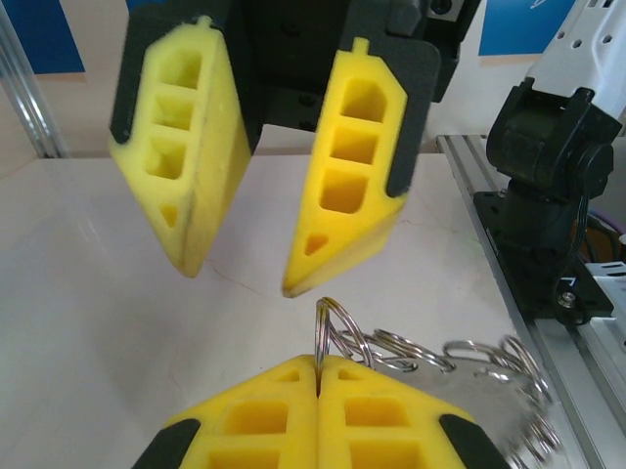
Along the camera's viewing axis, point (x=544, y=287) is 32.7 cm out.
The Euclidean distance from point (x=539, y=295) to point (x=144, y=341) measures 33.2 cm.
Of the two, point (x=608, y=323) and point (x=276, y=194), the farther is point (x=276, y=194).
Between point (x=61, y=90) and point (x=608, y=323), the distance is 85.6 cm.
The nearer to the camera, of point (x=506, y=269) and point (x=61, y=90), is point (x=506, y=269).
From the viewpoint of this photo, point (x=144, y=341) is 31.7 cm away.
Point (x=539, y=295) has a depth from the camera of 32.0 cm.
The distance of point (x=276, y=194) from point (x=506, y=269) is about 29.0 cm.
